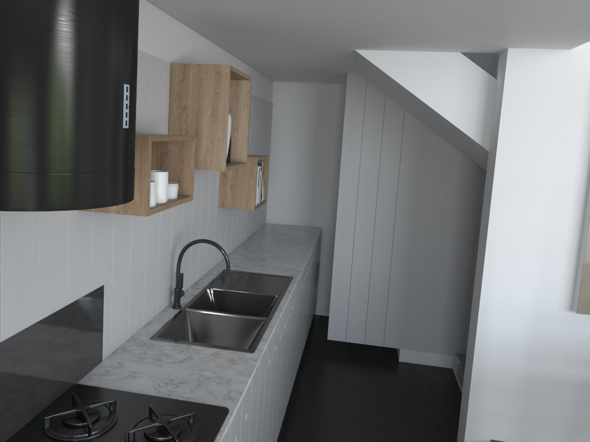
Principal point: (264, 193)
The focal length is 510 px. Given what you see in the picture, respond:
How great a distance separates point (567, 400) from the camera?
277 centimetres

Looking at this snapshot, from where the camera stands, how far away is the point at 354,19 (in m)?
2.21

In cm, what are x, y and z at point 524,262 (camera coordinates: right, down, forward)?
(139, 37, 274)

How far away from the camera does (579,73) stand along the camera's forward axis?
2592 mm

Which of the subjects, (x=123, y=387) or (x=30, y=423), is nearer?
(x=30, y=423)

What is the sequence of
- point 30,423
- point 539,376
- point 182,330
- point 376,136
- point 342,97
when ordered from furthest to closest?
point 342,97 > point 376,136 > point 539,376 > point 182,330 > point 30,423

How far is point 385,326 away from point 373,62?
2.22m

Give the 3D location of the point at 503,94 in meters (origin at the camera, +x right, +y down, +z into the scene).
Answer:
(1.25, -0.52, 2.67)

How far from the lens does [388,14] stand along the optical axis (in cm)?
207

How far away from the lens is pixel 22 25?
0.89m

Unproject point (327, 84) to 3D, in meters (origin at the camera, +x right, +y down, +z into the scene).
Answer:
(0.59, -1.04, 4.87)

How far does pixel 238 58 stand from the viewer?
3580 millimetres

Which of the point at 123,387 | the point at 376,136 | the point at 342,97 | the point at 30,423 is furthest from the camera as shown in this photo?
the point at 342,97

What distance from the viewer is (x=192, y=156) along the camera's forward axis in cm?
203

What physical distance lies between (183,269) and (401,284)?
204 cm

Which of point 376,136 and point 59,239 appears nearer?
point 59,239

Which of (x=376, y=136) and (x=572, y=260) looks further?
(x=376, y=136)

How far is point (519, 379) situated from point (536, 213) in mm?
925

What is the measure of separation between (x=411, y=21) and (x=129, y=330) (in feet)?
5.82

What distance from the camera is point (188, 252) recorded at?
2.83 meters

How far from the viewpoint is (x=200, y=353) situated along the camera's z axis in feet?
6.71

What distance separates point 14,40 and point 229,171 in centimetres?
243

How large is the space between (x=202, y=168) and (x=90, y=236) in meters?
0.73
